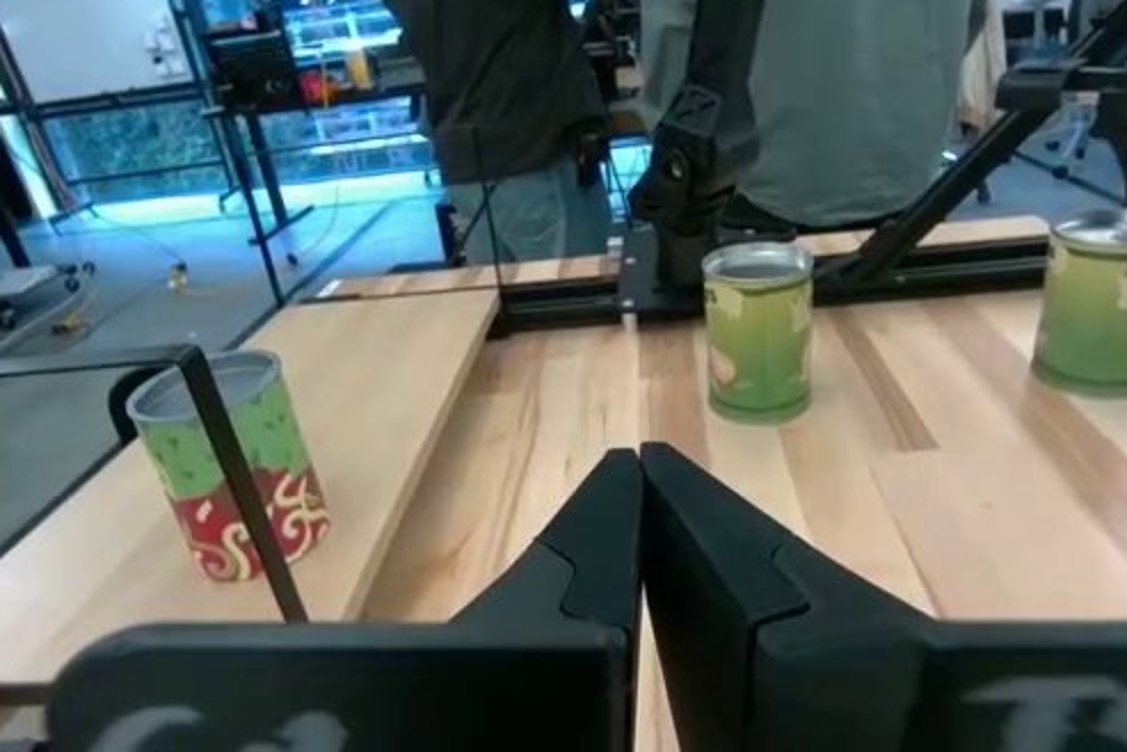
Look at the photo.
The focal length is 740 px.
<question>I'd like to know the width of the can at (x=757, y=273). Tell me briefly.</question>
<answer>Looks like 0.062 m.</answer>
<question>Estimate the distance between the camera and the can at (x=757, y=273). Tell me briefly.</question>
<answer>Close to 0.448 m.</answer>
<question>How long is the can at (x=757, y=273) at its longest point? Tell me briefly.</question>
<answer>Probably 0.113 m.</answer>
